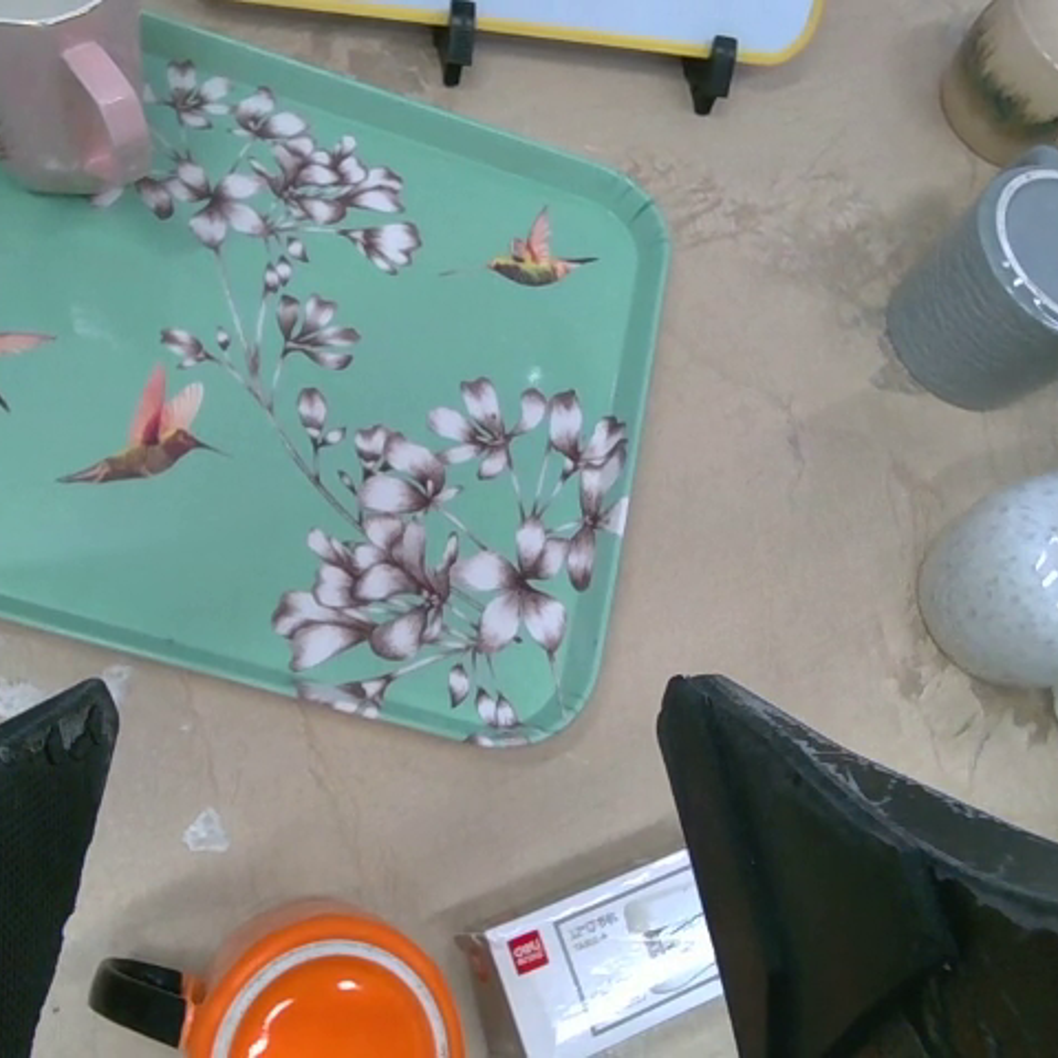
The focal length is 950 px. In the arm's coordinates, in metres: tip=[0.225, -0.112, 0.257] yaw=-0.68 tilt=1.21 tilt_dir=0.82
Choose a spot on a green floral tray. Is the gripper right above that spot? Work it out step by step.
Green floral tray: pixel (212, 424)
Where the gripper would land: (314, 824)
Offset right in the image ≈ -0.054 m
Offset up in the image ≈ 0.167 m
Image right, in the arm's axes = (cos(yaw), sin(yaw)) = (cos(-0.68), sin(-0.68)) = (0.778, -0.629)
Image up, in the arm's axes = (-sin(yaw), cos(yaw)) = (0.629, 0.778)
Move = offset right × image right + offset up × image up = -0.054 × (0.778, -0.629) + 0.167 × (0.629, 0.778) = (0.063, 0.164) m
Target = tip + move = (0.225, -0.112) + (0.063, 0.164) = (0.288, 0.052) m
Length of the move = √(0.063² + 0.164²) = 0.176 m
Lined up (within 0.02 m)? 0.176 ≥ 0.02, so no
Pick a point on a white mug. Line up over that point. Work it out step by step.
White mug: pixel (1050, 578)
Where the gripper would land: (314, 824)
Offset right in the image ≈ 0.301 m
Offset up in the image ≈ 0.099 m
Image right, in the arm's axes = (cos(yaw), sin(yaw)) = (cos(-0.68), sin(-0.68)) = (0.778, -0.629)
Image up, in the arm's axes = (-sin(yaw), cos(yaw)) = (0.629, 0.778)
Move = offset right × image right + offset up × image up = 0.301 × (0.778, -0.629) + 0.099 × (0.629, 0.778) = (0.296, -0.112) m
Target = tip + move = (0.225, -0.112) + (0.296, -0.112) = (0.521, -0.224) m
Length of the move = √(0.296² + (-0.112)²) = 0.316 m
Lined up before the move (within 0.02 m)? 0.316 ≥ 0.02, so no
